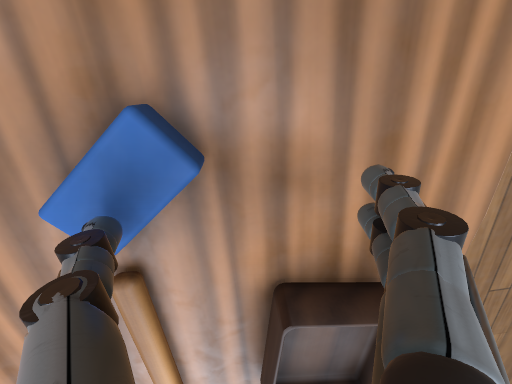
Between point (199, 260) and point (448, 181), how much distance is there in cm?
21.0

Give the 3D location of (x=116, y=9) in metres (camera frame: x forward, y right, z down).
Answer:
(0.122, -0.074, -0.097)

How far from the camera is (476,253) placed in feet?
4.191

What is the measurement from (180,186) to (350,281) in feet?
0.587

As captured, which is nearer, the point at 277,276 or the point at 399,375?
the point at 399,375

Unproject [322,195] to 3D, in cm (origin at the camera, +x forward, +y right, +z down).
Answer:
(17.7, 5.1, 0.3)

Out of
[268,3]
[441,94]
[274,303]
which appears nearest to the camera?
[268,3]

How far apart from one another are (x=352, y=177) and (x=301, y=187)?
0.129ft

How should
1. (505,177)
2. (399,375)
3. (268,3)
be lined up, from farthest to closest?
(505,177)
(268,3)
(399,375)

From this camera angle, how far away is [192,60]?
0.439 ft

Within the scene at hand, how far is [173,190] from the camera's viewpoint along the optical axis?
13.3cm

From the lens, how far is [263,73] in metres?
0.140

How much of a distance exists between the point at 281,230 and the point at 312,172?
0.053 metres

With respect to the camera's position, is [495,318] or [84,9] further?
[495,318]

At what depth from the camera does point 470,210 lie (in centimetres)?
19.5

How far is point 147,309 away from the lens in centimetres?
18.8

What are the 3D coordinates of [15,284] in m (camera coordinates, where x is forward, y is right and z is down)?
(0.184, -0.193, 0.074)

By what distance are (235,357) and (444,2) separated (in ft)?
1.098

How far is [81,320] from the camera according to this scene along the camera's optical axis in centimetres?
6.1

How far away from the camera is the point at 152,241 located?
0.589 feet

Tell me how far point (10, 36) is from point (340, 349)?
1.188ft

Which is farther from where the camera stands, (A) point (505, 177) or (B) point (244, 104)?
(A) point (505, 177)

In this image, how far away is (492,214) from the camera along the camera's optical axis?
1.178 metres
